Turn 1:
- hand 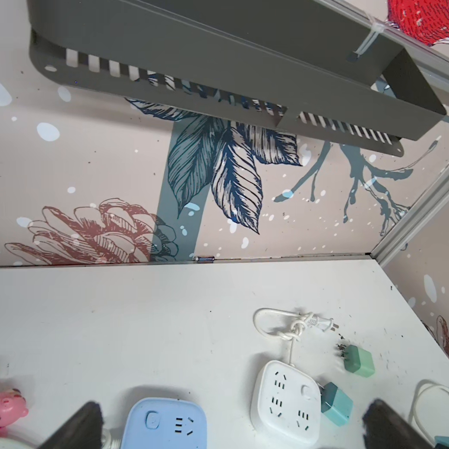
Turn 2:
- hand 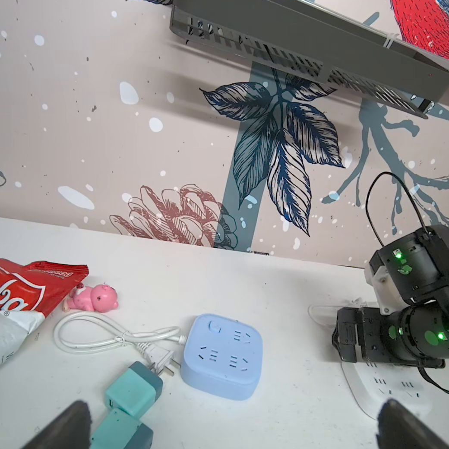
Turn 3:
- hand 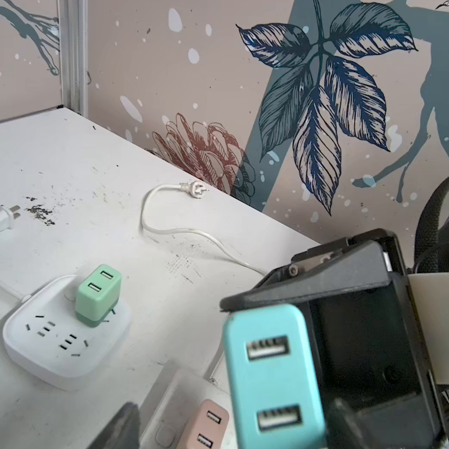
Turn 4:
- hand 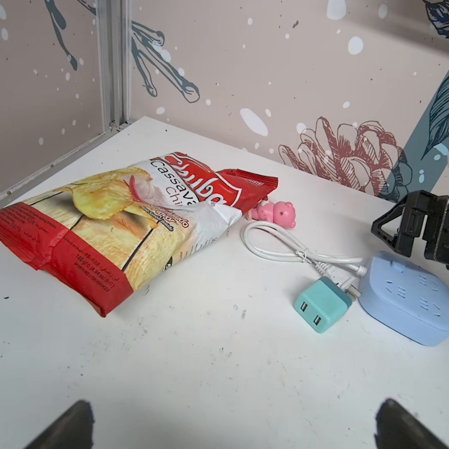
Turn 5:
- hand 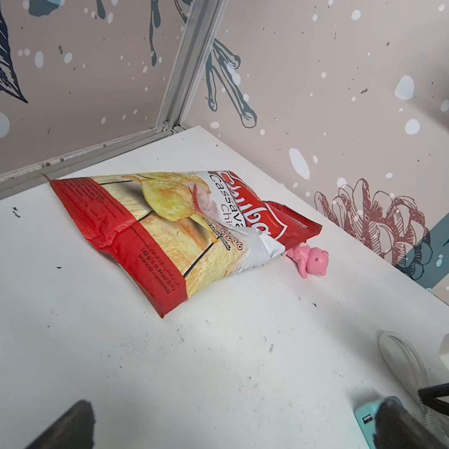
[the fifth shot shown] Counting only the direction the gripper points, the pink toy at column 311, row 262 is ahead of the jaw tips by two hundred ninety-one millimetres.
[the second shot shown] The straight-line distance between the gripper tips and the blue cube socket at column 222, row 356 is two hundred seventy-three millimetres.
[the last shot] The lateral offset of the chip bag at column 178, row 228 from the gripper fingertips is forty-six millimetres to the left.
